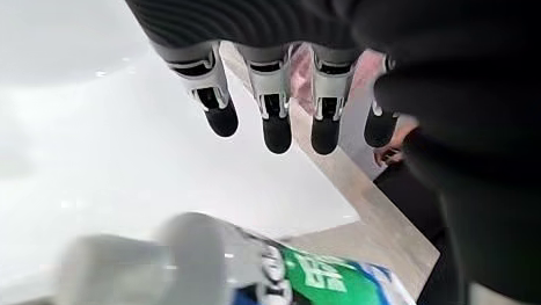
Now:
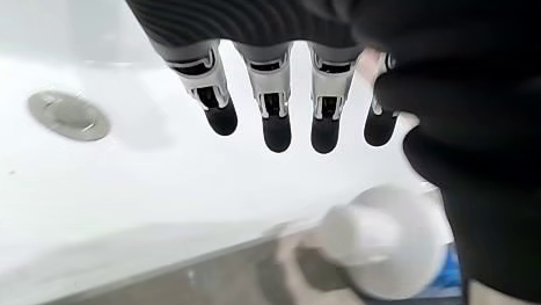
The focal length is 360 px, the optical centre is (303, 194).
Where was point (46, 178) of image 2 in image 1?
out of view
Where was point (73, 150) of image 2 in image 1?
out of view
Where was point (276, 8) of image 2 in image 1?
on the gripper
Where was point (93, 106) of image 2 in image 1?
out of view
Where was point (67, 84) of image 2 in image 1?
out of view
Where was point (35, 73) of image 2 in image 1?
out of view
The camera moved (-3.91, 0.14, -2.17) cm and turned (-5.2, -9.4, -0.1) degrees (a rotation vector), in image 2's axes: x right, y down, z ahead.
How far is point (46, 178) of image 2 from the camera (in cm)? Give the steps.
Same point in image 1: out of view, so can't triangulate
Depth: about 22.0 cm
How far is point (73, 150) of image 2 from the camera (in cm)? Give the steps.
Same point in image 1: out of view, so can't triangulate
Depth: about 26.3 cm
